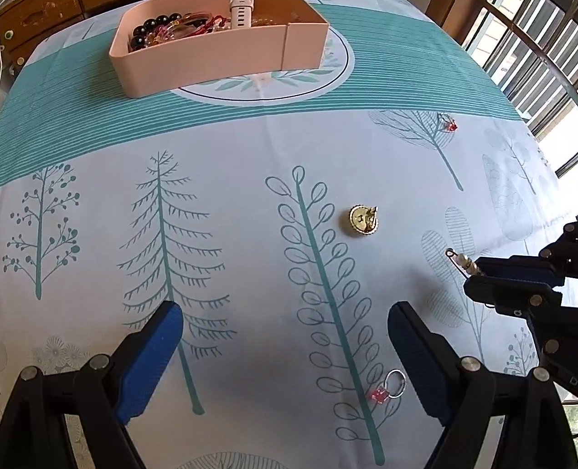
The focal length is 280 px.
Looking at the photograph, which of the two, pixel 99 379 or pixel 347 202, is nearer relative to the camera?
pixel 99 379

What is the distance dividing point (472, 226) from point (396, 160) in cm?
7.8

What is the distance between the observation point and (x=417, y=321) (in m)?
0.094

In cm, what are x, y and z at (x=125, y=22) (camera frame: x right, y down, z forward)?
(-15.8, -20.6, 17.9)

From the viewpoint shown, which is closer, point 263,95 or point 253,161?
point 253,161

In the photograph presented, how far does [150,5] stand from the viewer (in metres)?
0.195

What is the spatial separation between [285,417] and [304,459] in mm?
29

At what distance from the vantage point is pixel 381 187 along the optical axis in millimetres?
180

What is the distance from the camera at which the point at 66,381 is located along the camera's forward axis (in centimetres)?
5.8

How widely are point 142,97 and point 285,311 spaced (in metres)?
0.202

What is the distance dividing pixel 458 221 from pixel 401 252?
6.1cm

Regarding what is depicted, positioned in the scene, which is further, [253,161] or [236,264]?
[253,161]

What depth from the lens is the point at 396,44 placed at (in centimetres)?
26.6

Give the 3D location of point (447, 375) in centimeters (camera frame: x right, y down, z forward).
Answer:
(4.8, 4.3, 6.7)

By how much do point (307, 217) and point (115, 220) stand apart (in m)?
0.120

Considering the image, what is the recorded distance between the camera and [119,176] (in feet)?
0.534

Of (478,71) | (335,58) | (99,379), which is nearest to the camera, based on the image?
(99,379)

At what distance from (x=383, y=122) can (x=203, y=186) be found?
0.148m

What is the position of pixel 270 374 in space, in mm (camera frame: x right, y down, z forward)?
(-9, 73, 132)

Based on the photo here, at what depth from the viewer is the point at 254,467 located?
11.1 cm

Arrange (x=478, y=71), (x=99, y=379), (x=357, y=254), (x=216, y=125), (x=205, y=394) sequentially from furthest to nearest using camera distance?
(x=478, y=71), (x=216, y=125), (x=357, y=254), (x=205, y=394), (x=99, y=379)

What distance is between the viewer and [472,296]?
13.8cm

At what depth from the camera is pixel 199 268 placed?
5.83 inches
